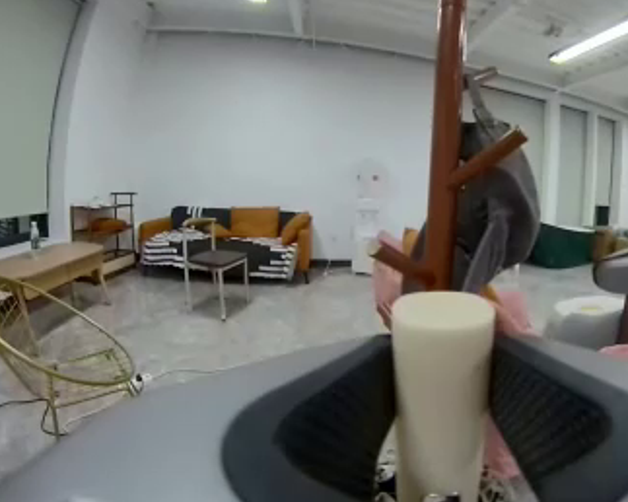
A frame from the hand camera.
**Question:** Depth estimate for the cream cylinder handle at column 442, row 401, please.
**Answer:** Approximately 0.085 m.

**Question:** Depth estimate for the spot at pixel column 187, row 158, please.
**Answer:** Approximately 3.338 m.

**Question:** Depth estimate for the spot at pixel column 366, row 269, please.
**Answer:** Approximately 3.161 m.

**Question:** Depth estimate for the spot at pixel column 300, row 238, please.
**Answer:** Approximately 2.887 m.

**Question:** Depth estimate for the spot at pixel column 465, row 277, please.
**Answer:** Approximately 0.266 m.

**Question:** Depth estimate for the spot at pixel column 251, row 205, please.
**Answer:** Approximately 3.376 m.

